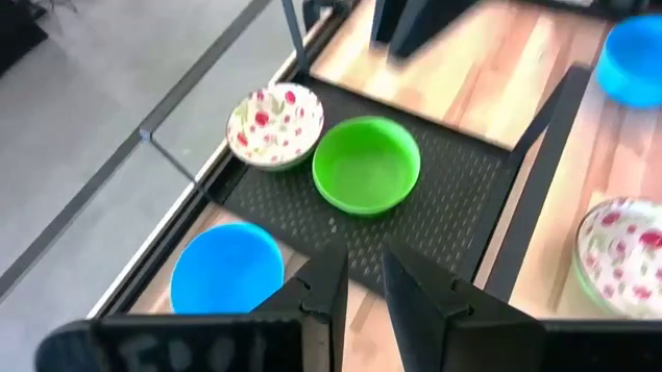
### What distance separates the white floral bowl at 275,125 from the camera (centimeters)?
45 cm.

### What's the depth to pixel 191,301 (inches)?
Close to 14 in.

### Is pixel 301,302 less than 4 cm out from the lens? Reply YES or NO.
NO.

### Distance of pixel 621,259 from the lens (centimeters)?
It's about 34 cm away.

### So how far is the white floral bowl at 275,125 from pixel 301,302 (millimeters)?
It's about 405 mm.

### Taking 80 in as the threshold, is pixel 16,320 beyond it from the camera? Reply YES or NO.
NO.

